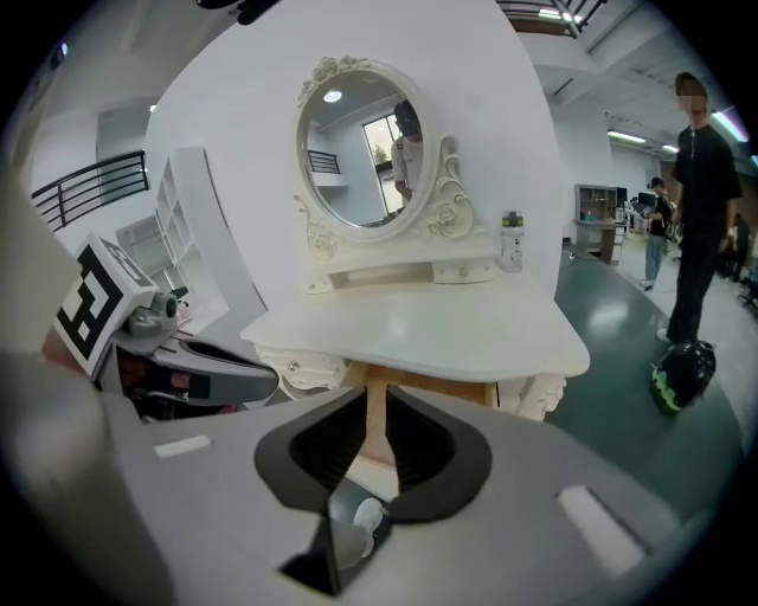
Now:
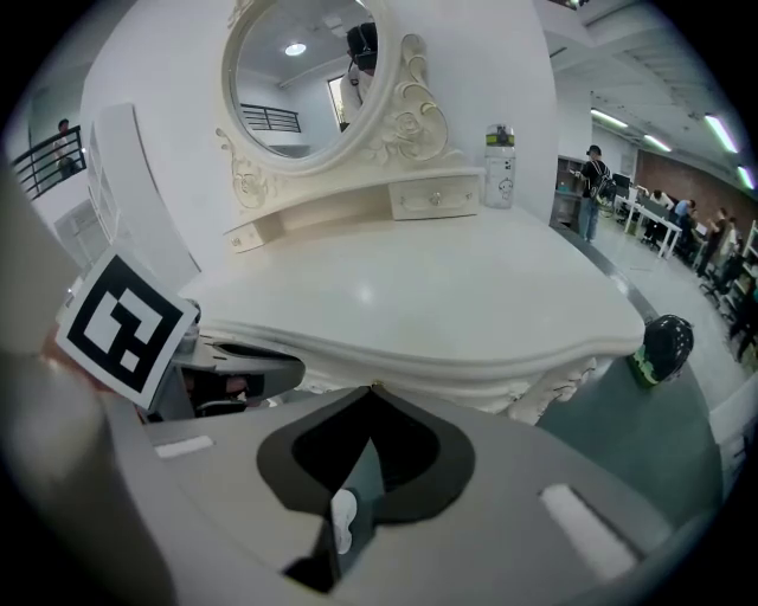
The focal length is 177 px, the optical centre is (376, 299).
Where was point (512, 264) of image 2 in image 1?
[506, 323]
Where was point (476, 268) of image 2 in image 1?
[484, 326]
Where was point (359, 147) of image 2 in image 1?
[409, 227]
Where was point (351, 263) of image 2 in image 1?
[410, 318]
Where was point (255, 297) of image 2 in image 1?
[347, 335]
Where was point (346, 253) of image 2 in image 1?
[405, 310]
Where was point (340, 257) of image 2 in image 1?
[402, 313]
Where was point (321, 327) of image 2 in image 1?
[400, 356]
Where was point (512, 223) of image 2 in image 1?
[517, 287]
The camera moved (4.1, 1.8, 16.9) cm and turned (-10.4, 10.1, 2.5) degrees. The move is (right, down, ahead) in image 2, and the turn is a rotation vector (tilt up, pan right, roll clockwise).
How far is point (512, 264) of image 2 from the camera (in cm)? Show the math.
Match in image 1: (506, 323)
Lens distortion: too large to triangulate
Depth ≈ 17.3 cm
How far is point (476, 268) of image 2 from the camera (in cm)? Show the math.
Match in image 1: (484, 326)
Lens distortion: too large to triangulate
Depth ≈ 18.1 cm
